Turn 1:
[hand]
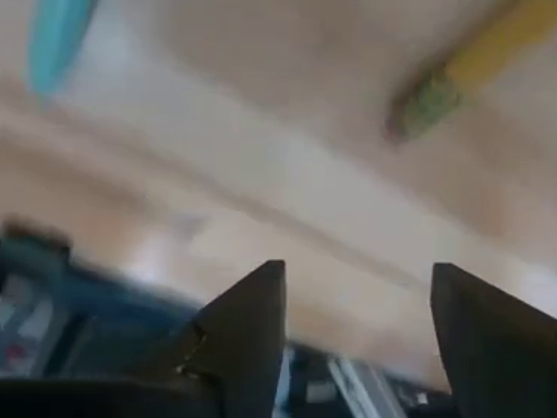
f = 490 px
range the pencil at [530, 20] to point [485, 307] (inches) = 2
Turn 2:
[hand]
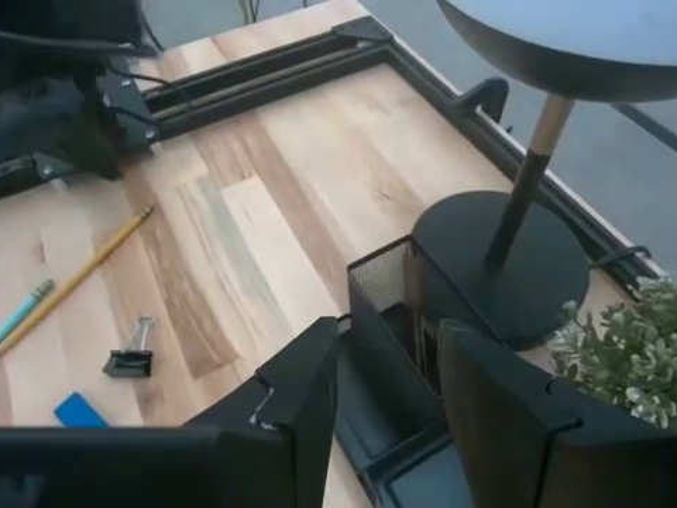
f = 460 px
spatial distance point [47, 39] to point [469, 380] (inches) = 13
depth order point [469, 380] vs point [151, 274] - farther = point [151, 274]
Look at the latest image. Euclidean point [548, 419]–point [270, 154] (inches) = 19
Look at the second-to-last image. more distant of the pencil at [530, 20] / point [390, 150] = point [390, 150]
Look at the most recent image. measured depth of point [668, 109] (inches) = 72
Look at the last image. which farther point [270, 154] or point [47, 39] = point [270, 154]
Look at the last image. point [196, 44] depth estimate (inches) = 25
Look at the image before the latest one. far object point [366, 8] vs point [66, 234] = point [66, 234]
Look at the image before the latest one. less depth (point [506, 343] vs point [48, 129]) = point [506, 343]
